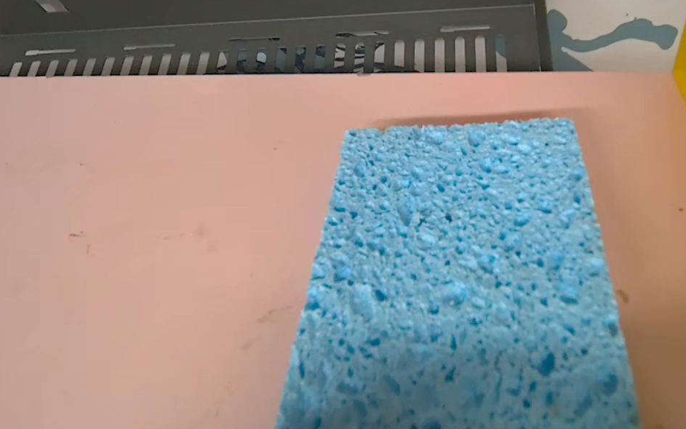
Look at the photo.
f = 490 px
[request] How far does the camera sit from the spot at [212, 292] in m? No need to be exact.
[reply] Roughly 0.15 metres
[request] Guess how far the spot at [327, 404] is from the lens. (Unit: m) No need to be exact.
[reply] Roughly 0.10 metres
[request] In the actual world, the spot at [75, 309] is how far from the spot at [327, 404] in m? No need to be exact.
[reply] Roughly 0.09 metres
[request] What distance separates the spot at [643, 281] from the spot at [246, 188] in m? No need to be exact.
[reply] Roughly 0.13 metres
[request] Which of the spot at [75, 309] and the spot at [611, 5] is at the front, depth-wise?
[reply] The spot at [75, 309]
